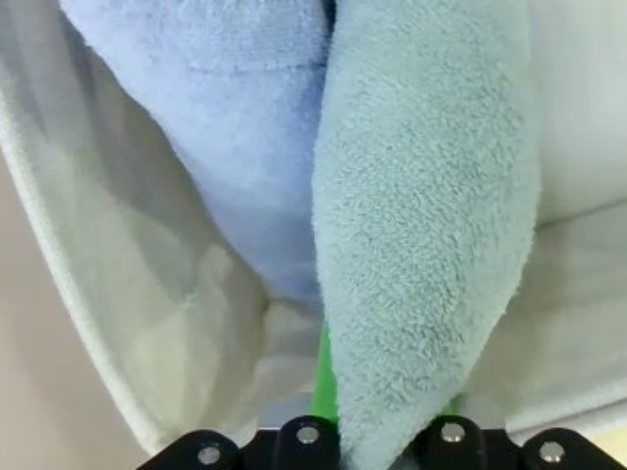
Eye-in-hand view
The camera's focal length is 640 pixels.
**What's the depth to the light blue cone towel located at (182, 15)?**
15.3 cm

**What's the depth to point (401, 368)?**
11.0 cm

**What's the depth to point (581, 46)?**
26.8 cm

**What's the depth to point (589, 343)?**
20.1 cm

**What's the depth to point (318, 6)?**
17.5 cm

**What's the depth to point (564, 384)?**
18.7 cm

